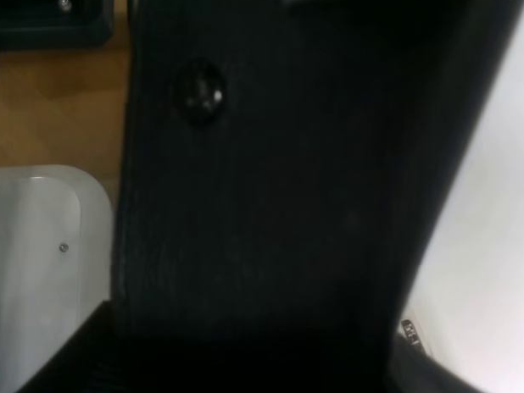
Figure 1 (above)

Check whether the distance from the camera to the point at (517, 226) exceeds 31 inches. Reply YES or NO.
NO
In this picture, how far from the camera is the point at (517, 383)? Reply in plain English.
About 12.8 inches from the camera.
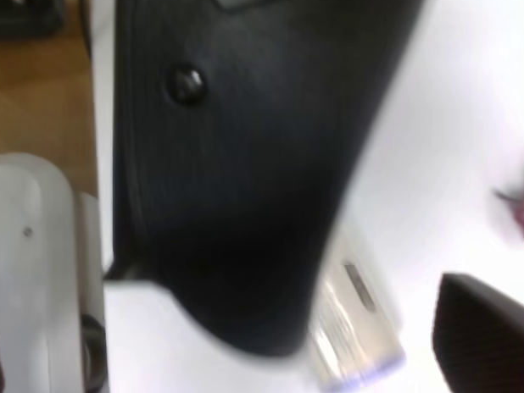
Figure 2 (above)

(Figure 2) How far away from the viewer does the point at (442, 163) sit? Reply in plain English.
It's roughly 15.8 inches from the lens.
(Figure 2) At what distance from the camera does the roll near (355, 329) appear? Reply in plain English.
About 14.7 inches.
